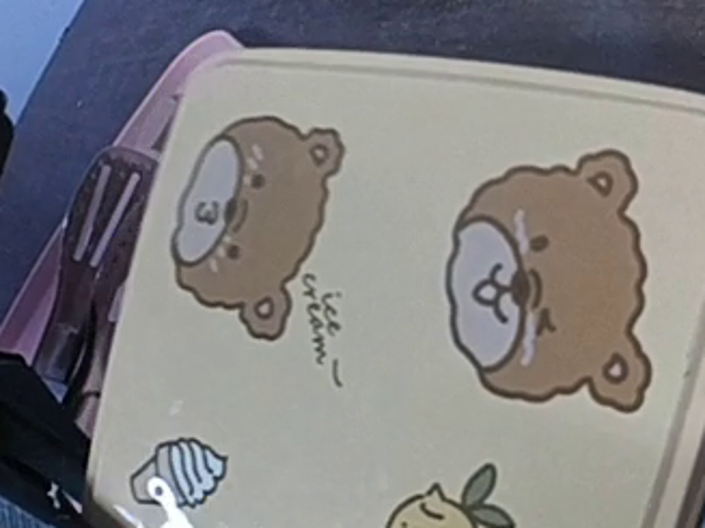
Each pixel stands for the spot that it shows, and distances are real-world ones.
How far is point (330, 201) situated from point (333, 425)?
37mm

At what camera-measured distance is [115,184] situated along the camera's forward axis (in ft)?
1.024

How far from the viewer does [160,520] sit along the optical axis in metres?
0.135

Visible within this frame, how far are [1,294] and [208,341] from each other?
39.2 centimetres

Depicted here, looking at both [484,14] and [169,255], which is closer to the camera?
[169,255]

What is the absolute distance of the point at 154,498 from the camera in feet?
0.450

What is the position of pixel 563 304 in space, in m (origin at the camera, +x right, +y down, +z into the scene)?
(0.029, 0.005, 0.097)

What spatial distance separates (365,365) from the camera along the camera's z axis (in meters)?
0.113

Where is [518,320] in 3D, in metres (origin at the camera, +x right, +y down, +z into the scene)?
(0.023, 0.008, 0.100)

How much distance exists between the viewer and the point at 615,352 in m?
0.092

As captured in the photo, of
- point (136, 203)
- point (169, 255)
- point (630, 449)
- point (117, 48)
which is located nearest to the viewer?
point (630, 449)

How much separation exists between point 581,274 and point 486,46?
0.163 meters

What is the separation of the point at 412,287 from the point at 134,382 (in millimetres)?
67

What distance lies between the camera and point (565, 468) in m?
0.092

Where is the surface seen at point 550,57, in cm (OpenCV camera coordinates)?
(6.1, -6.6, 21.8)

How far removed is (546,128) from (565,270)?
0.072 ft

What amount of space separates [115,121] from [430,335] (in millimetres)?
371

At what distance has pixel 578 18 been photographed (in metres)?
0.218

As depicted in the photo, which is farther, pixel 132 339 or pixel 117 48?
pixel 117 48

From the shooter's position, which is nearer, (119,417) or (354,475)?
(354,475)

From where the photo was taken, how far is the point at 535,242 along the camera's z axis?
100 millimetres

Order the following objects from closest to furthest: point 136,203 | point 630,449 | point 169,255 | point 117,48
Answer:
point 630,449 < point 169,255 < point 136,203 < point 117,48

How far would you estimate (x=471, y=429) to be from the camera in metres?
0.101
